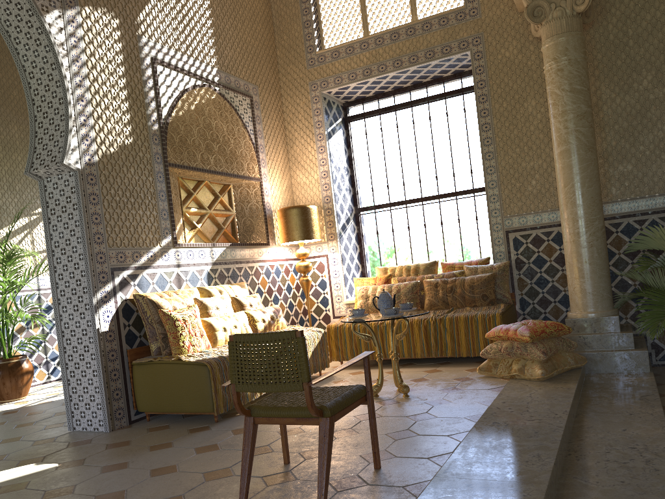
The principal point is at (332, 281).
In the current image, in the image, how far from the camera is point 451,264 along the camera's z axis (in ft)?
32.0

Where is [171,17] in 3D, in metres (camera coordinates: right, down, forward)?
(-2.38, -3.90, 8.49)

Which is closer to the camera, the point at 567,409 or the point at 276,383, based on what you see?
the point at 276,383

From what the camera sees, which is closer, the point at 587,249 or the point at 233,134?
the point at 587,249

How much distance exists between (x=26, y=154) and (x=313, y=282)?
6500 millimetres

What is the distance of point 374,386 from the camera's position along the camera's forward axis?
7030 millimetres

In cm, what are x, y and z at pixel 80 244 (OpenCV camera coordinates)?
(-298, -44, 678)

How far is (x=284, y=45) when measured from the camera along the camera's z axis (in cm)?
1107

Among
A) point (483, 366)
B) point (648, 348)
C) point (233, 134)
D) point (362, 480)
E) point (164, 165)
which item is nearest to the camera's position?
point (362, 480)

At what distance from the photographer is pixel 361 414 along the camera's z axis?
628 centimetres

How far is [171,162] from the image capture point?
26.8 ft

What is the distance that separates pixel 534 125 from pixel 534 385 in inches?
178

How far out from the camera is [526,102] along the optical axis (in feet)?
30.1

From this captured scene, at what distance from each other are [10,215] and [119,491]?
869 cm

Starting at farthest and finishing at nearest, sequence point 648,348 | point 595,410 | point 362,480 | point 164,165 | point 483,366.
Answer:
point 648,348, point 164,165, point 483,366, point 595,410, point 362,480

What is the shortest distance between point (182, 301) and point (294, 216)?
3076mm

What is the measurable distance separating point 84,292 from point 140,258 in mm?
917

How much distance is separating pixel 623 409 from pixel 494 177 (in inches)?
182

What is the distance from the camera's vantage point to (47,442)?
6614 millimetres

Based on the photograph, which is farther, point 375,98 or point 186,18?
point 375,98

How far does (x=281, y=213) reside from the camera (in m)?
10.0

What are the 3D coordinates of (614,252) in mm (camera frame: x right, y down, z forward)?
(4301, -445, 8764)

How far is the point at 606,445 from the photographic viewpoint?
4978 mm
